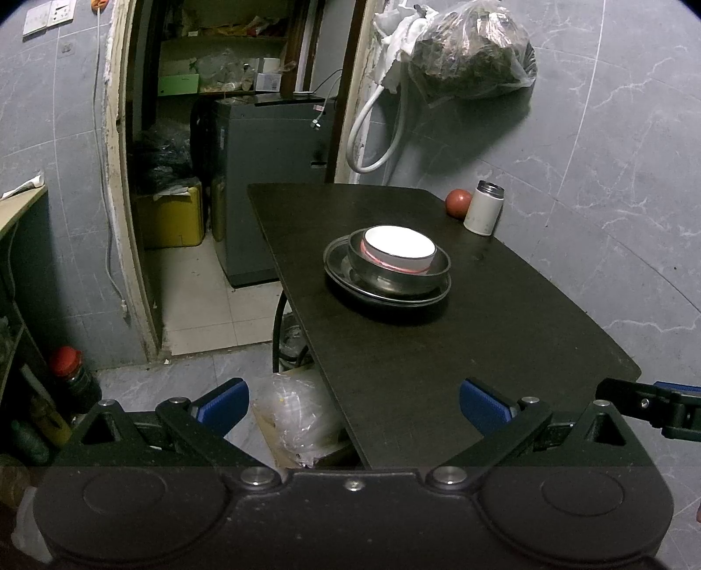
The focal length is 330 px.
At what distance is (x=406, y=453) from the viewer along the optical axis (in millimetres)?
237

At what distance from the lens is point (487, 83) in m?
0.490

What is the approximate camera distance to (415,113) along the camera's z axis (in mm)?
821

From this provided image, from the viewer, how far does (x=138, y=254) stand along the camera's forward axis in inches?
35.15

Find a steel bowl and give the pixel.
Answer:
(394, 276)

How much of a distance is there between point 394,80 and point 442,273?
0.611m

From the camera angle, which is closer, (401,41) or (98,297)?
(401,41)

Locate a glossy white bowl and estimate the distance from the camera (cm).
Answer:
(399, 246), 36.6 cm

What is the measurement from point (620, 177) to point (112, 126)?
1.120 metres

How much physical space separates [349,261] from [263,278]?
1286mm

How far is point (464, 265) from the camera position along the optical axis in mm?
515

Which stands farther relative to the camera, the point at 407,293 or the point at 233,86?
the point at 233,86

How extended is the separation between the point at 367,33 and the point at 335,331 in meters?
0.916

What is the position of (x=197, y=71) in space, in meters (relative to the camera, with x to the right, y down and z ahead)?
(-0.929, -1.377, 1.425)

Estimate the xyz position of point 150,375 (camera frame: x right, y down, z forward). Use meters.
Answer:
(-0.776, 0.277, 1.054)

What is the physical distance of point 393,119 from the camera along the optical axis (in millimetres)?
874

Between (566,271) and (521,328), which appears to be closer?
(521,328)

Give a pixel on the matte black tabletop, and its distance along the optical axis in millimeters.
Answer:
[438, 351], 339 millimeters

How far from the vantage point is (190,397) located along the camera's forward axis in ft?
3.365

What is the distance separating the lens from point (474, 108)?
2.077 ft
